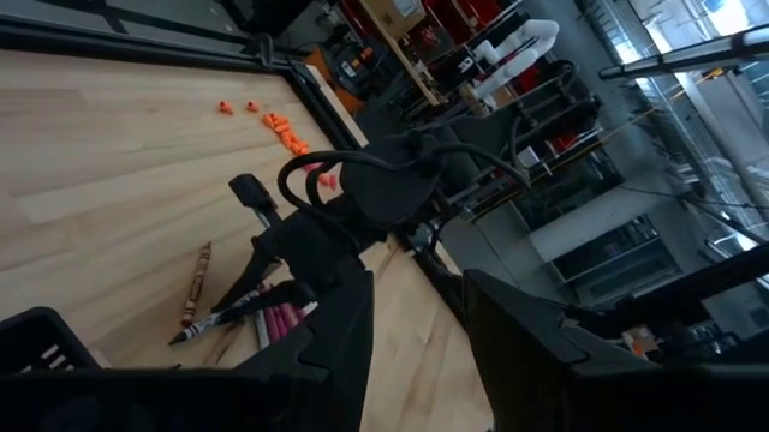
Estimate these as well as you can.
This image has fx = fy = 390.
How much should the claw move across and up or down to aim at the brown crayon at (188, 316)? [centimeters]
left 17.7 and down 13.0
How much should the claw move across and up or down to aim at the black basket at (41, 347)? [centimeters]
left 19.3 and down 7.8
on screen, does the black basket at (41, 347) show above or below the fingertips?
below
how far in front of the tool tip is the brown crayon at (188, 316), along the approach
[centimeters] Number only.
17.9
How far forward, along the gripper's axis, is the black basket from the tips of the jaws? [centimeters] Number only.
7.1
